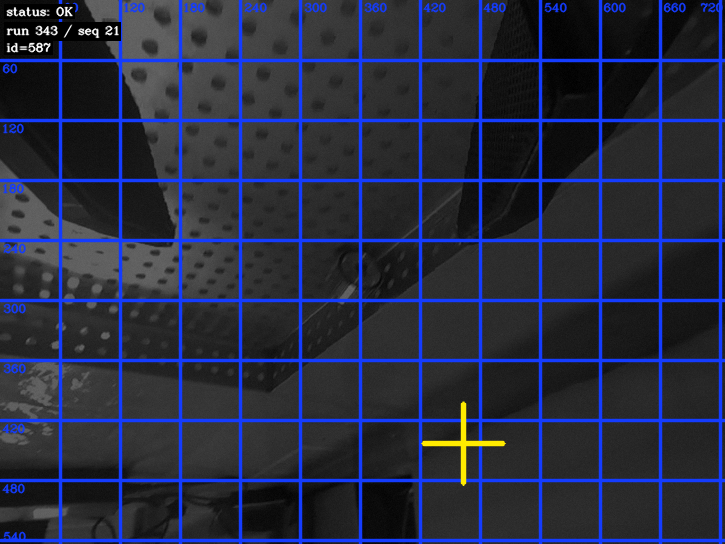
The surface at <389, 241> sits 31.5 centimetres from the camera.
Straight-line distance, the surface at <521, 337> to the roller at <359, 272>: 25.3 centimetres.
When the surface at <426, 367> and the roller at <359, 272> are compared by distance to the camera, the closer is the roller at <359, 272>.
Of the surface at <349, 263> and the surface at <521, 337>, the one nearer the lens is the surface at <349, 263>.
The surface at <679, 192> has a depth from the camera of 31.5 centimetres.
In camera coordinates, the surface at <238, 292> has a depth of 33.9 centimetres.
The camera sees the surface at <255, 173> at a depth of 24.7 centimetres.
